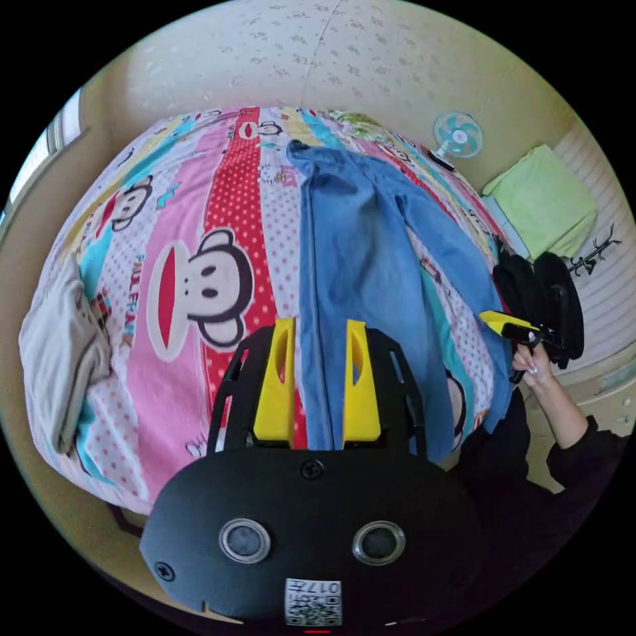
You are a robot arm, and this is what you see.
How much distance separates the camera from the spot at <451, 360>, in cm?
26.7 centimeters
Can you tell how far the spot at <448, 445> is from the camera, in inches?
8.4 inches
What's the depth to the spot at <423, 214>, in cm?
36.4 centimeters
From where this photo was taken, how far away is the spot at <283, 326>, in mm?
110 millimeters
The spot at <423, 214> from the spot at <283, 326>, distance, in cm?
45.3 centimeters
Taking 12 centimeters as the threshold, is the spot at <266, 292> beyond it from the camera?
yes
